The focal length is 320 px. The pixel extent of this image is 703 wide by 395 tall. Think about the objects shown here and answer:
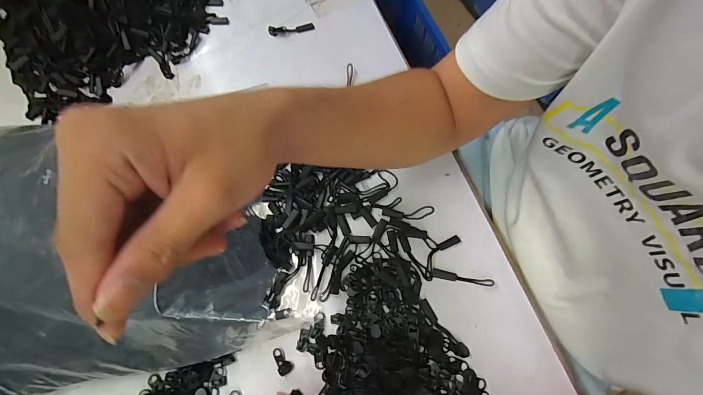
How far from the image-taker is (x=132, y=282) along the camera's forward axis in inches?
4.72

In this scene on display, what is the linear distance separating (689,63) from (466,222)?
21.0 centimetres

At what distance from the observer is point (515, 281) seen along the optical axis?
328 millimetres

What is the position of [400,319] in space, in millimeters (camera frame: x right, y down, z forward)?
(49, 121, 319)

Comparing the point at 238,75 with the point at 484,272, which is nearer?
the point at 484,272

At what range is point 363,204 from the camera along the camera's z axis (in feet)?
1.18

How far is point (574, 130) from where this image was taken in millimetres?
262

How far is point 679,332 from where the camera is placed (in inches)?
10.26

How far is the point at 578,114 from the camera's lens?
249 mm

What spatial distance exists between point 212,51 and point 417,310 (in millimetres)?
423

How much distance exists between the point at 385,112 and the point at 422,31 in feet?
3.19

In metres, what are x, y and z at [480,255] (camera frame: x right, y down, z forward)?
(0.136, 0.062, 0.338)

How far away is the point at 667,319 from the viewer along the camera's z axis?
271 mm

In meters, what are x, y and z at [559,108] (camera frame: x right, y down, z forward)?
(0.164, -0.070, 0.252)

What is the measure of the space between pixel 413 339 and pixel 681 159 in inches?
9.59

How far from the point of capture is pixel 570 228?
33.7 cm

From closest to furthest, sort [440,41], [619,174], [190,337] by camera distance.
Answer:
[619,174]
[190,337]
[440,41]

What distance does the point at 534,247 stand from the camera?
37.0 centimetres

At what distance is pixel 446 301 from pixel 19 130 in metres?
0.50

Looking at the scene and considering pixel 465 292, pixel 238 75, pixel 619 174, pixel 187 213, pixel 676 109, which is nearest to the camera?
pixel 187 213

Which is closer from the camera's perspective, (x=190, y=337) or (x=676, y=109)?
(x=676, y=109)

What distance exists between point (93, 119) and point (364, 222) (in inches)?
10.68
